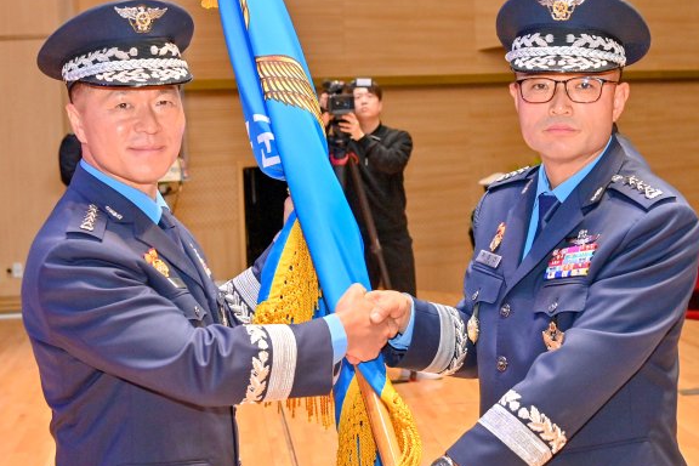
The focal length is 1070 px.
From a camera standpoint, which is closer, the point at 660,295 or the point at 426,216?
the point at 660,295

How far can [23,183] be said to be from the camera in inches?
354

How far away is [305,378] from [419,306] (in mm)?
489

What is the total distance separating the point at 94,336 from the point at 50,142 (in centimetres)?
751

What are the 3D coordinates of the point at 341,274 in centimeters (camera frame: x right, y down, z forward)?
(-2, 9, 240)

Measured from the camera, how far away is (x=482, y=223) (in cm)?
233

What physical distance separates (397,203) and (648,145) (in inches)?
237

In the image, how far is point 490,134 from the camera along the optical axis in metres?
10.3

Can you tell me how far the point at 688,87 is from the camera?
1133cm

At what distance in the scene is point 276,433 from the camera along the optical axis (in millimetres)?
5257

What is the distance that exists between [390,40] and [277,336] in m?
8.16

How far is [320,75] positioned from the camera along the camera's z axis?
31.5 feet

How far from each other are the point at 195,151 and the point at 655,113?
4.95m

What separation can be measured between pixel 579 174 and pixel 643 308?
323mm

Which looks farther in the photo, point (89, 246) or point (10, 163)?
point (10, 163)

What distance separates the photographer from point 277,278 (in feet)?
7.98

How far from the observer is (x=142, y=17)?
76.0 inches

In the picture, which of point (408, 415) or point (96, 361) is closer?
point (96, 361)

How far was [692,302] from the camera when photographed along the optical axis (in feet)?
28.5

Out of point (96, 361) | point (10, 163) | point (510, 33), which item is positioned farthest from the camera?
point (10, 163)

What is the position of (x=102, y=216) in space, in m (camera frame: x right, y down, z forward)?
(-0.45, -0.03, 1.94)

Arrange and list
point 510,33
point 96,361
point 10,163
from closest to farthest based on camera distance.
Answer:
1. point 96,361
2. point 510,33
3. point 10,163

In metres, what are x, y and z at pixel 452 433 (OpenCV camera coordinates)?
(0.48, 0.93, 5.01)
